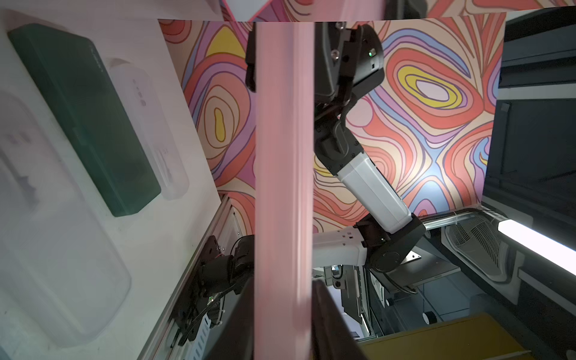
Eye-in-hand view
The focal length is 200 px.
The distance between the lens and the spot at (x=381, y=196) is 0.367 metres.
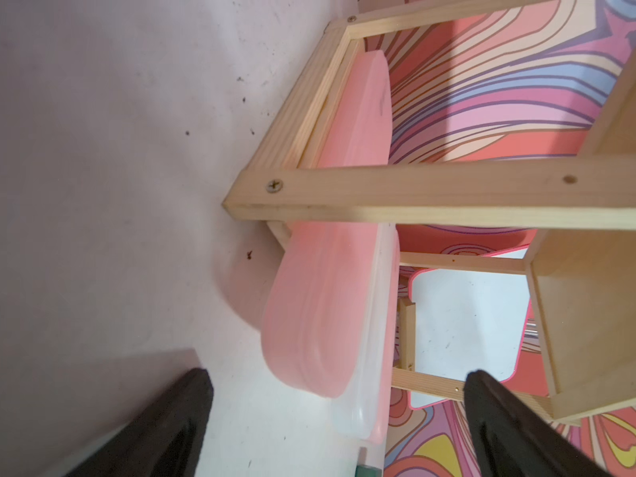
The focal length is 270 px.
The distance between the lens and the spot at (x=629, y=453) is 0.527 metres.
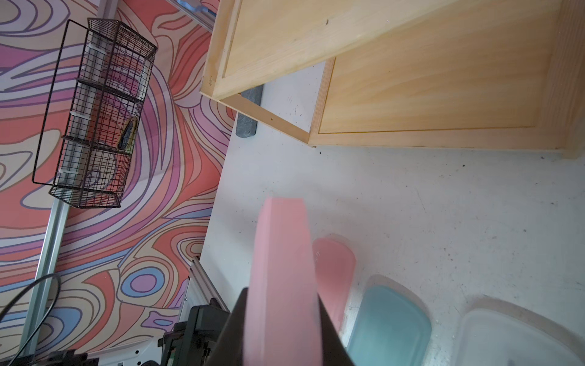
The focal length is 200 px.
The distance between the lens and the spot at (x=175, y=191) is 0.669 metres.
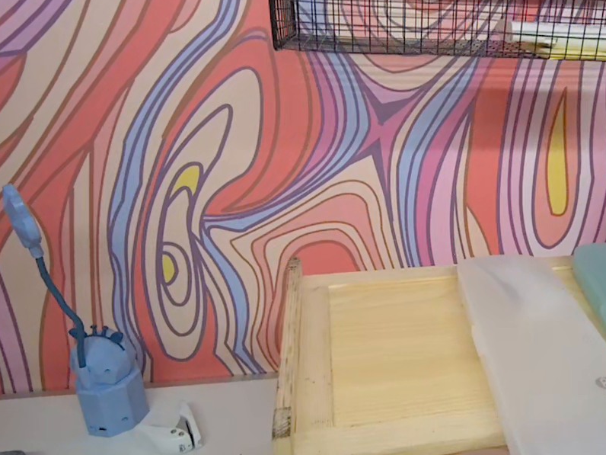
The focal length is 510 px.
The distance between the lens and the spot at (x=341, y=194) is 0.624 metres.
